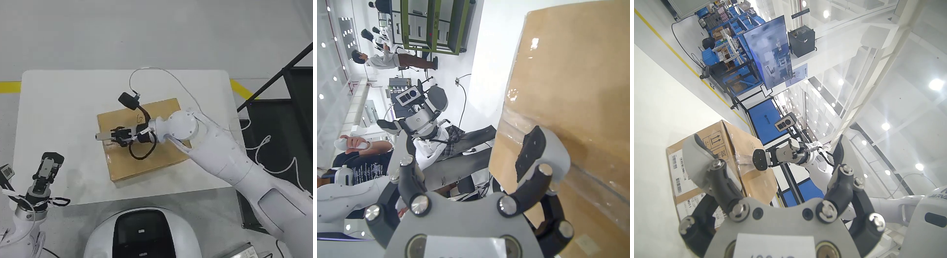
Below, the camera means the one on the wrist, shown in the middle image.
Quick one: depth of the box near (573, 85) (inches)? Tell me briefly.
Roughly 3.2 in from the viewpoint.
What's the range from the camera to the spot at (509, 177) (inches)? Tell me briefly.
6.9 in from the camera.
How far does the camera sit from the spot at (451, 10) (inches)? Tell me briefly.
Roughly 49.2 in from the viewpoint.
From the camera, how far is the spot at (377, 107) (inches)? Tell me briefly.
Roughly 187.5 in.
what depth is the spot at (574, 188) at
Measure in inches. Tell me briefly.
It's about 3.7 in away.
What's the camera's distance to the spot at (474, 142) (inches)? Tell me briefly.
Maybe 35.5 in.
